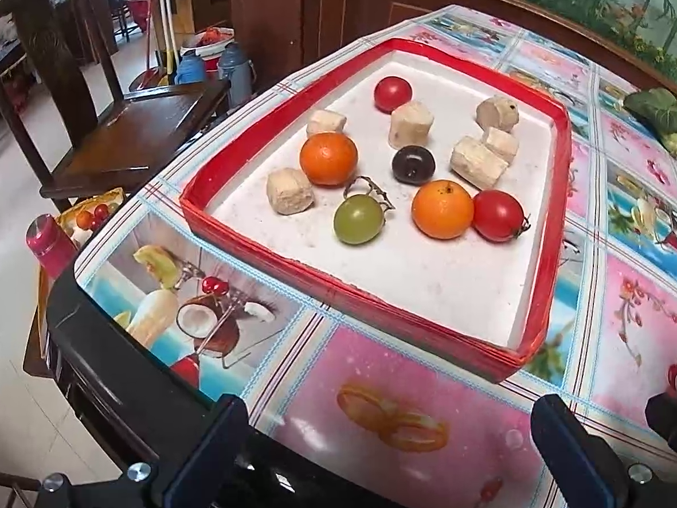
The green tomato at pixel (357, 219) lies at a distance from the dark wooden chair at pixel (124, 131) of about 0.833 m.
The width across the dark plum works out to 0.027 m.
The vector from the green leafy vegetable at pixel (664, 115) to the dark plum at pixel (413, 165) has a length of 0.455 m.
